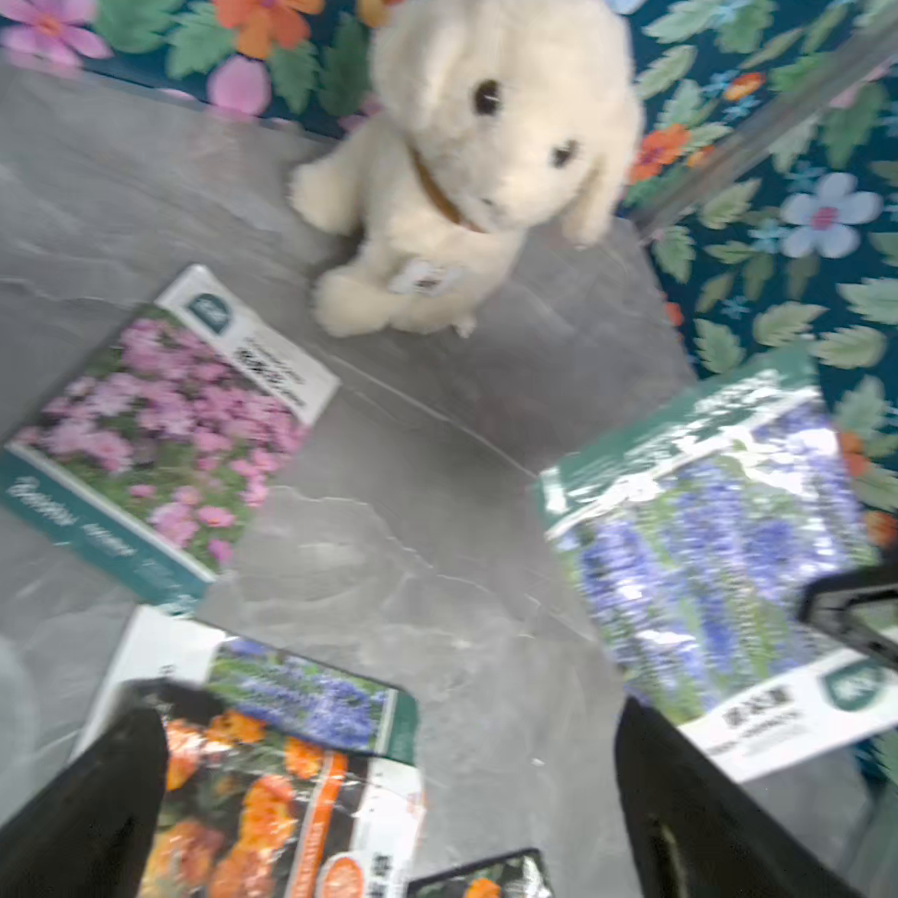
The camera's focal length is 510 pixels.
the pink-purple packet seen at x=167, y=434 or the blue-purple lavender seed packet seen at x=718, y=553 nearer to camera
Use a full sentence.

Between the pink-purple packet seen at x=167, y=434 and the blue-purple lavender seed packet seen at x=718, y=553, the one that comes first in depth is the blue-purple lavender seed packet.

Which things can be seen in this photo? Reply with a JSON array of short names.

["cream plush dog", "packet with pink flowers", "packets with blue-purple flowers", "packets with orange flowers", "grey marble-patterned surface", "floral backdrop", "dark gripper fingers"]

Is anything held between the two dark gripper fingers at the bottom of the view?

No, the two fingers are spread apart with nothing gripped between them.

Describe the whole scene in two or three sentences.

Several packets printed with flower pictures are spread over a grey, marble-patterned surface, with a cream plush dog sitting behind them. A dark backdrop with a colourful floral pattern surrounds the far side, and dark gripper fingers show at the bottom of the view.

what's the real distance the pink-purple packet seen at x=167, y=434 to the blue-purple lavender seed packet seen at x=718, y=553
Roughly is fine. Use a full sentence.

The distance of the pink-purple packet seen at x=167, y=434 from the blue-purple lavender seed packet seen at x=718, y=553 is about 27 centimetres.

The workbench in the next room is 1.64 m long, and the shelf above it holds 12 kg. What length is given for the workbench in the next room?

The workbench is given as 1.64 m long.

